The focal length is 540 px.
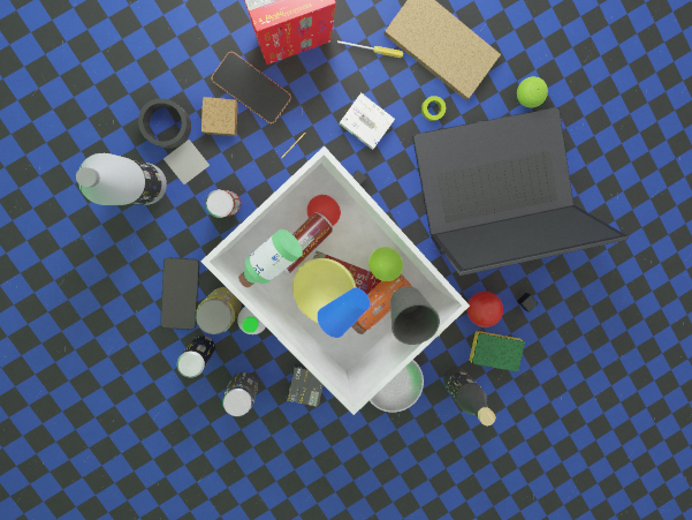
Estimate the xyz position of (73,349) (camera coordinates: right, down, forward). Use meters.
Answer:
(-0.586, 0.193, 1.199)

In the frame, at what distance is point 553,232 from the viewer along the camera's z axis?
1111mm

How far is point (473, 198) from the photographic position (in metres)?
1.209

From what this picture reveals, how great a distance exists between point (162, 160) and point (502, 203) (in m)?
0.747

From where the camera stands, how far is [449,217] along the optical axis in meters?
1.210

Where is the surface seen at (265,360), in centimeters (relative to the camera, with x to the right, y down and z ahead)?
(-17.9, 22.4, 122.9)

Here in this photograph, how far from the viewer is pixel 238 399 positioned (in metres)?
1.122

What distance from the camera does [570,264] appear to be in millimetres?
1254

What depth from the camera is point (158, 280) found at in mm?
1195

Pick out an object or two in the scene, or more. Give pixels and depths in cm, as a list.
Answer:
- can [196, 356]: 108.3 cm
- sponge [496, 351]: 123.4 cm
- jar [240, 394]: 112.1 cm
- bottle [468, 394]: 110.9 cm

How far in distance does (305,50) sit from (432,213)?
1.458 ft

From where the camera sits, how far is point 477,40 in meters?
1.162

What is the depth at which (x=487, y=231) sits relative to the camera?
1175mm

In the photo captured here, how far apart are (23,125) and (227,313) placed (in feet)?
1.903

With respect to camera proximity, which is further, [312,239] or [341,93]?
[341,93]

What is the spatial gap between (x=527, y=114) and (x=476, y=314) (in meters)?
0.459
